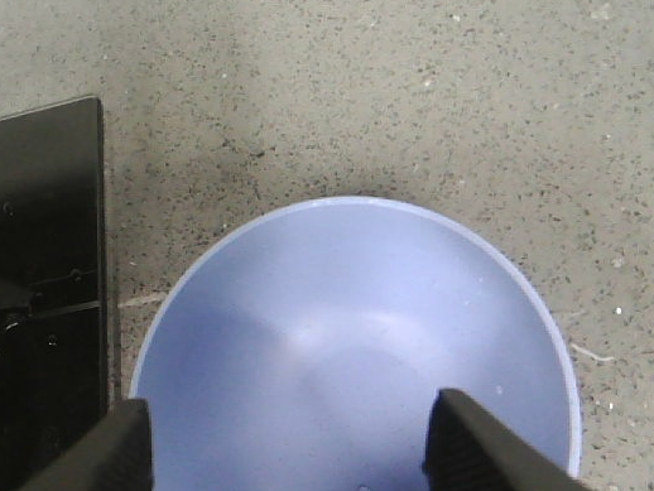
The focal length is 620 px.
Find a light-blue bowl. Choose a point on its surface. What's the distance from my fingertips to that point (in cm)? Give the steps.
Where the fingertips would meet: at (297, 438), depth ≈ 11.7 cm
Light-blue bowl: at (302, 350), depth ≈ 28.1 cm
Ahead = object depth - fingertip depth = 28.1 - 11.7 = 16.4 cm
Right of the fingertips ≈ 0.3 cm
Down from the fingertips ≈ 0.4 cm
Straight-line distance = √(ahead² + right² + down²) = √(16.4² + 0.3² + 0.4²) = 16.4 cm
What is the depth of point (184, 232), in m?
0.327
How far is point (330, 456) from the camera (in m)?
0.264
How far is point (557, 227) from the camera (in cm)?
28.0
